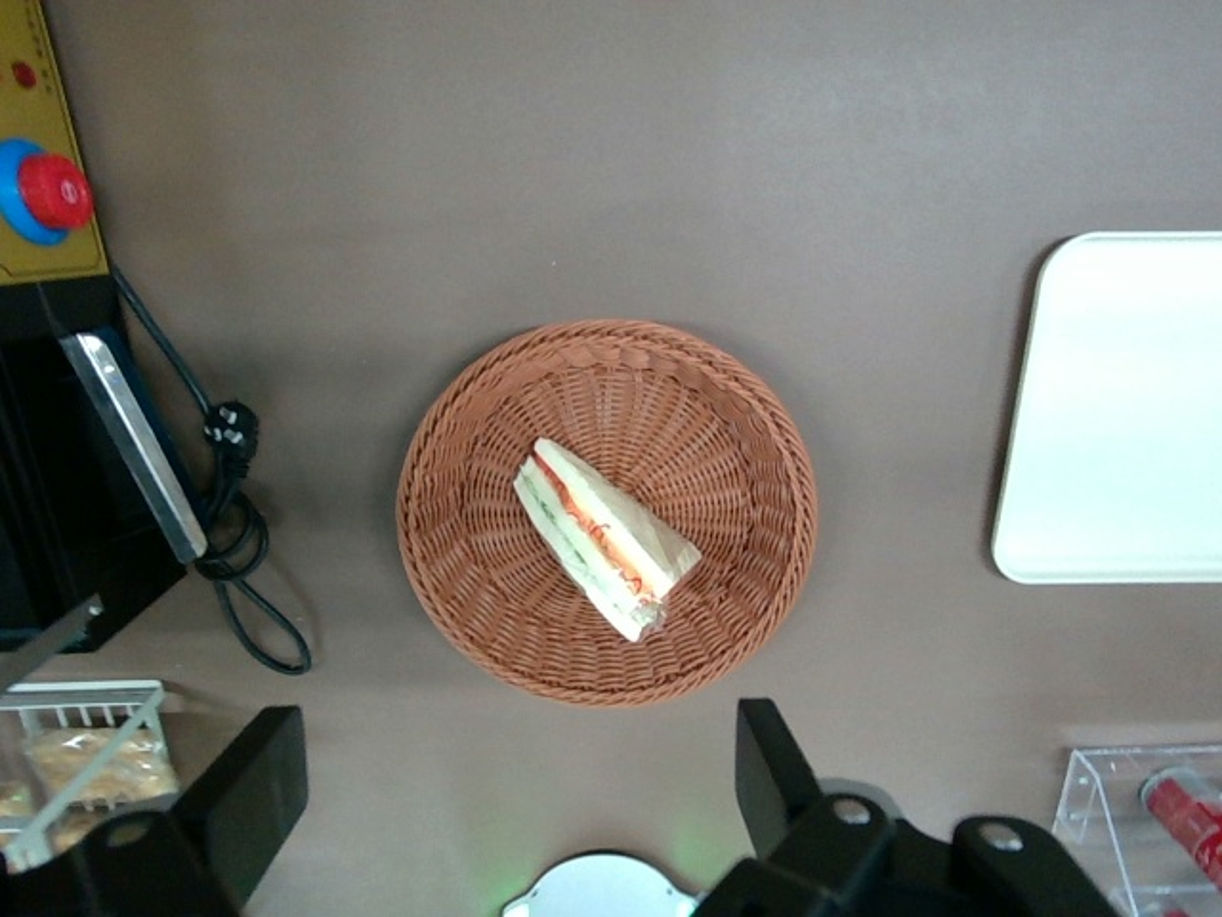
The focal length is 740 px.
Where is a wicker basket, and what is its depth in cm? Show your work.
Position in the image: (663, 411)
Edges: (398, 512), (814, 512)
Apparent size = 814 - 398 = 416 px
Actual size: about 28.8 cm
Distance from the camera = focal length * actual size / apparent size = 740 * 28.8 / 416 = 51.2 cm
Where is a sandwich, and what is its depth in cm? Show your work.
Position in the image: (625, 558)
Edges: (567, 571), (626, 495)
Apparent size = sqrt((626 - 567)^2 + (571 - 495)^2) = 96 px
Actual size: about 6.5 cm
Distance from the camera = focal length * actual size / apparent size = 740 * 6.5 / 96 = 50.1 cm
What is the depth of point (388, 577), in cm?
58.9
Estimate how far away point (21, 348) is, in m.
0.42
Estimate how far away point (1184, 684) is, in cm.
62.5
